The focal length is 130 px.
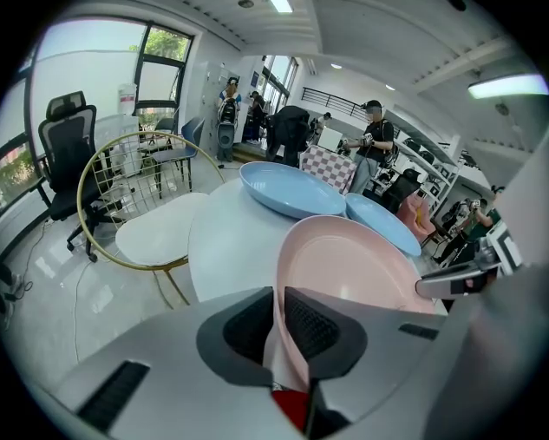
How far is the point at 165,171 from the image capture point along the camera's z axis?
5.221 ft

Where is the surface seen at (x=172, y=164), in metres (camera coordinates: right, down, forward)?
(-1.699, -0.930, 1.787)

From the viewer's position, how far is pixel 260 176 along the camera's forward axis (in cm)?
33.7

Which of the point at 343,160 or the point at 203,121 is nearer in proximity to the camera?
the point at 203,121

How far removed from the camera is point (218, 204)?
0.219 metres

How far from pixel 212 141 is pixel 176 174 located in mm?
1330

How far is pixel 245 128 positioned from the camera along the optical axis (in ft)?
11.571

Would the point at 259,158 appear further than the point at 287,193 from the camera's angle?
Yes

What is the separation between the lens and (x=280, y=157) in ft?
5.752

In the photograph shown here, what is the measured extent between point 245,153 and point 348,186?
223.5 centimetres

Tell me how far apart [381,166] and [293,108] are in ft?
4.420

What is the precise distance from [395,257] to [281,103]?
24.966ft

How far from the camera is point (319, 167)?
1.551 metres

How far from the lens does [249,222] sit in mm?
201

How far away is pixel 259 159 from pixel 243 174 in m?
2.699

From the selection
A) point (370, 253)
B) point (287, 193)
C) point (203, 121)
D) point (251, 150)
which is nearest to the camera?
point (370, 253)

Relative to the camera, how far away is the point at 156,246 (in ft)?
1.063

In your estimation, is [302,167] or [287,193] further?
[302,167]

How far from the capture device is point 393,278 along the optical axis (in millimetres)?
148

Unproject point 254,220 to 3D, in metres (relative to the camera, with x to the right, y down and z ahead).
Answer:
(-0.032, 0.000, 0.208)

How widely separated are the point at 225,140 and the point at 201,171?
3.213 feet

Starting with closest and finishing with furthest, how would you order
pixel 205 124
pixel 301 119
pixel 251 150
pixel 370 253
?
pixel 370 253 < pixel 301 119 < pixel 205 124 < pixel 251 150

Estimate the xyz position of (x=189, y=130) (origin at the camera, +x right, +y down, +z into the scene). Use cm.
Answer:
(-88.6, -93.4, 108.8)
